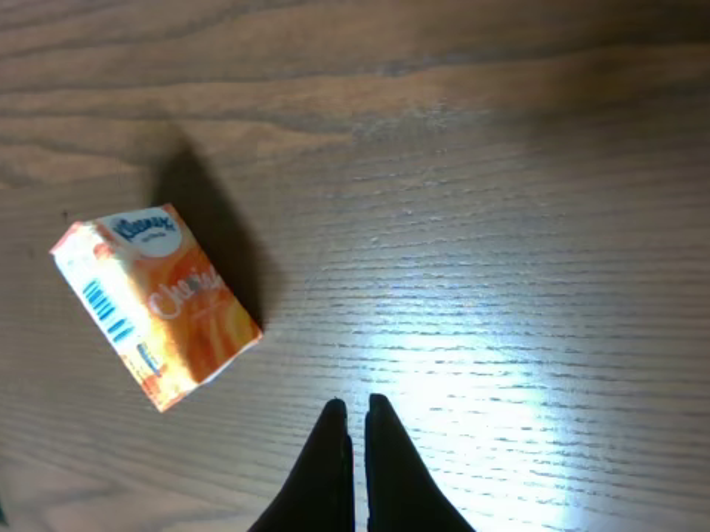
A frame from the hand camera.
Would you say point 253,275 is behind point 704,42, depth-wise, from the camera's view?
Yes.
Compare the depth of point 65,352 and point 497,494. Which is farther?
point 65,352
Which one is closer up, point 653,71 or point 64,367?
point 653,71
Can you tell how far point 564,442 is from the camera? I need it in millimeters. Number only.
175
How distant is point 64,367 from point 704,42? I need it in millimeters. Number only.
319
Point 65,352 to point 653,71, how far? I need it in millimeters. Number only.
298
